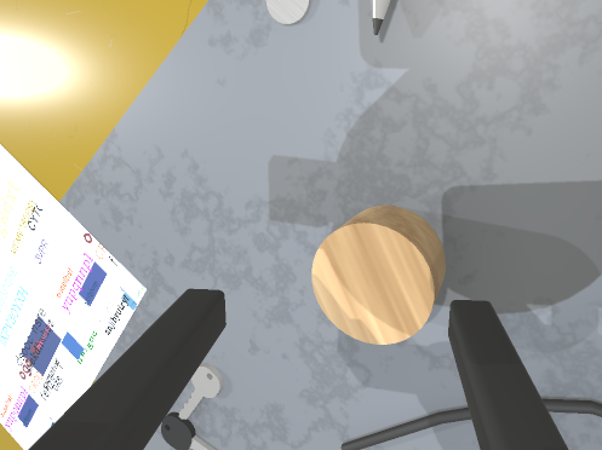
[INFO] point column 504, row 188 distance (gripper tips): 8.9 centimeters
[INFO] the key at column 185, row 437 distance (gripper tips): 20.7 centimeters
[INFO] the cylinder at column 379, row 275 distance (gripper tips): 4.8 centimeters
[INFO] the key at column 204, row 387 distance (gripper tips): 17.2 centimeters
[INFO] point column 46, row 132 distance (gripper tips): 23.5 centimeters
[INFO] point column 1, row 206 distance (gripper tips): 28.2 centimeters
